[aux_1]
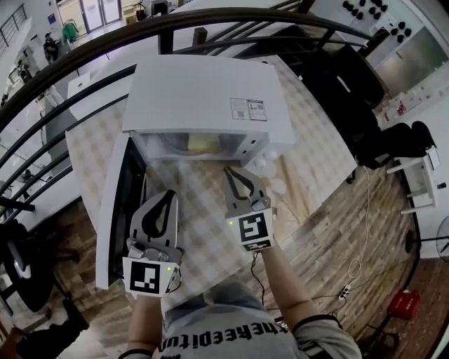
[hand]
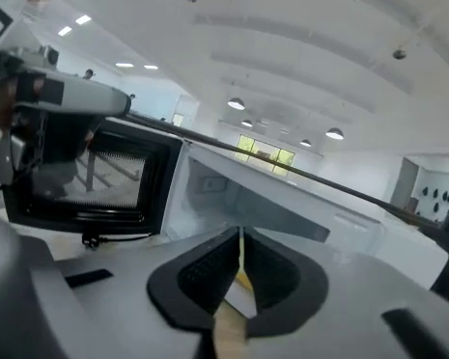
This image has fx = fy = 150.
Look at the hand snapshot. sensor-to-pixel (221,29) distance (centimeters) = 243
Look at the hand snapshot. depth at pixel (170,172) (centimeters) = 30
